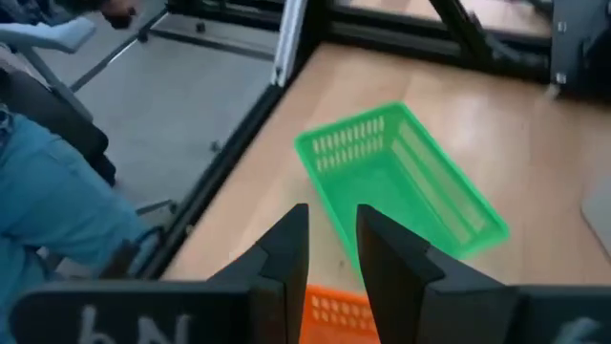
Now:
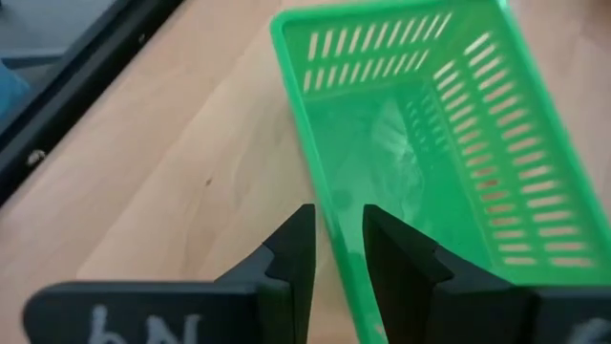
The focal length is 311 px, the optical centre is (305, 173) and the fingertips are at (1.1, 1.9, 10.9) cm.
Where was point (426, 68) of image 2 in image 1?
[385, 145]
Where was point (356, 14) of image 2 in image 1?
[331, 127]
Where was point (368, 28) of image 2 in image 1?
[340, 132]
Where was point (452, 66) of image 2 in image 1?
[396, 141]
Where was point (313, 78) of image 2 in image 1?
[322, 164]
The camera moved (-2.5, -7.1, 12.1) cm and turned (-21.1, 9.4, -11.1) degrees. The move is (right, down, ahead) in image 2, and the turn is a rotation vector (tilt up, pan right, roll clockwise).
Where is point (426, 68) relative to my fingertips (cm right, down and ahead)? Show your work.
In image 1: (385, 145)
Lens distortion: small
Corrected for the turn = (385, 145) rotated by (21.1, -9.4, 11.1) degrees = (353, 36)
Shift in x = 353 - 426 = -73 px
Pixels from centre = 353 - 305 = 48 px
Depth = (focal length · move right - pixels from centre · move ahead) / shift = (311 · (-2.5) - 48 · 12.1) / (-73) = (-777.5 - 580.8) / (-73) = -1358.3 / (-73) = 18.6 cm
Right of the camera = (x - centre x) · depth / focal length = (426 - 305) · 18.6 / 311 = 7.2 cm
Down from the camera = (y - centre y) · depth / focal length = (68 - 173) · 18.6 / 311 = -6.3 cm
From the fingertips = (right, down, depth) - fingertips = (7.2, -6.3, 18.6) - (1.1, 1.9, 10.9) = (6.1, -8.2, 7.7) cm
Is that point where the fingertips would close? no
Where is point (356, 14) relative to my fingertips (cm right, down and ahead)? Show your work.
In image 1: (331, 127)
Lens distortion: small
Corrected for the turn = (331, 127) rotated by (21.1, -9.4, 11.1) degrees = (301, 0)
Shift in x = 301 - 356 = -55 px
Pixels from centre = 301 - 305 = -4 px
Depth = (focal length · move right - pixels from centre · move ahead) / shift = (311 · (-2.5) - (-4) · 12.1) / (-55) = (-777.5 - (-48.4)) / (-55) = -729.1 / (-55) = 13.3 cm
Right of the camera = (x - centre x) · depth / focal length = (356 - 305) · 13.3 / 311 = 2.2 cm
Down from the camera = (y - centre y) · depth / focal length = (14 - 173) · 13.3 / 311 = -6.8 cm
From the fingertips = (right, down, depth) - fingertips = (2.2, -6.8, 13.3) - (1.1, 1.9, 10.9) = (1.1, -8.7, 2.4) cm
Is that point where the fingertips would close? no
